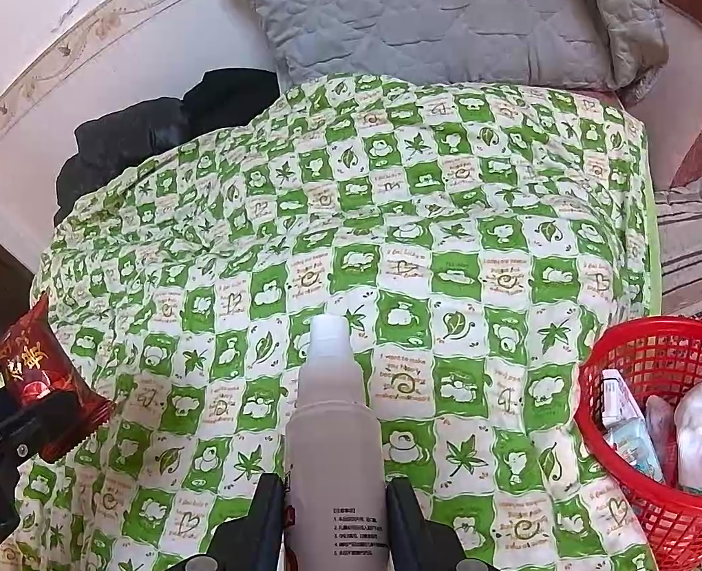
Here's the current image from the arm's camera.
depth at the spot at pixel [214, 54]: 72 centimeters
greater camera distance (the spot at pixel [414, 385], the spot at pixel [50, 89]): the spot at pixel [50, 89]
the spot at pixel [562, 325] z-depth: 27 centimeters
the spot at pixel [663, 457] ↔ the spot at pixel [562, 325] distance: 17 centimeters
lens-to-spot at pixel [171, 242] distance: 54 centimeters
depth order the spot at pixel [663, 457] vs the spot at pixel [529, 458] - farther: the spot at pixel [663, 457]
